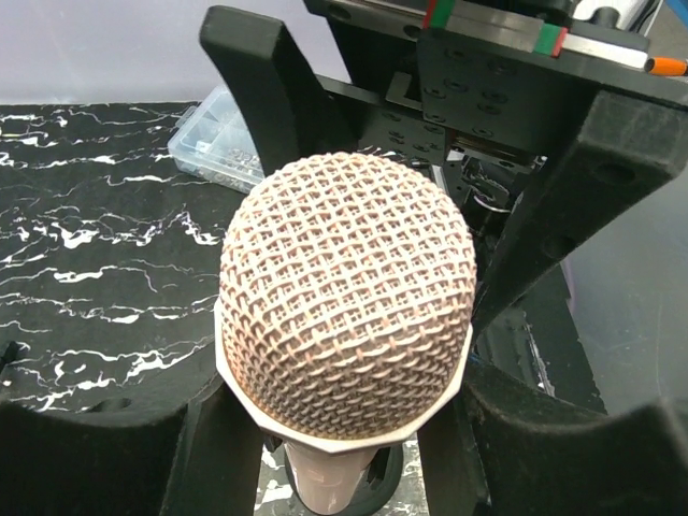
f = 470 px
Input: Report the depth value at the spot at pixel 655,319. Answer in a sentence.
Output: The spot at pixel 655,319 is at a depth of 528 millimeters.
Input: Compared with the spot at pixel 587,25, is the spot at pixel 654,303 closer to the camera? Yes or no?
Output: no
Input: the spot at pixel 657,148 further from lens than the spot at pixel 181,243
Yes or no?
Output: no
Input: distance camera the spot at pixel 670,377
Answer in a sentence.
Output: The camera sees the spot at pixel 670,377 at a depth of 490 millimeters.
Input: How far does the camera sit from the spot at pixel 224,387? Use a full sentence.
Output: The camera's distance to the spot at pixel 224,387 comes out to 89 millimeters.
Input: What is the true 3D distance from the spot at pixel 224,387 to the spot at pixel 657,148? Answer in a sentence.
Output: The Euclidean distance from the spot at pixel 224,387 to the spot at pixel 657,148 measures 97 millimeters.
